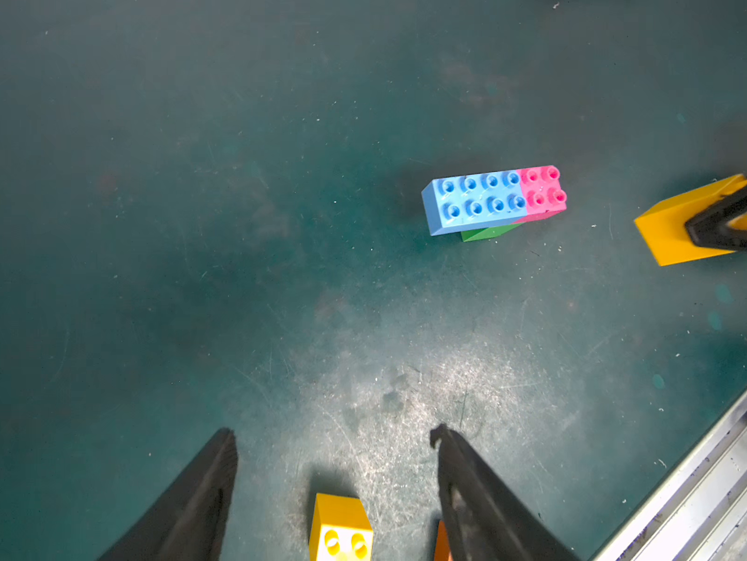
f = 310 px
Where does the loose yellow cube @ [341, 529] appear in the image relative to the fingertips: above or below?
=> Below.
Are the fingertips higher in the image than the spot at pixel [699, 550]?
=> Yes.
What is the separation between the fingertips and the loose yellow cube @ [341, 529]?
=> 4.8 inches.
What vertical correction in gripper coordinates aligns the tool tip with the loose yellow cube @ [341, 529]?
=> Down by 4.6 inches.
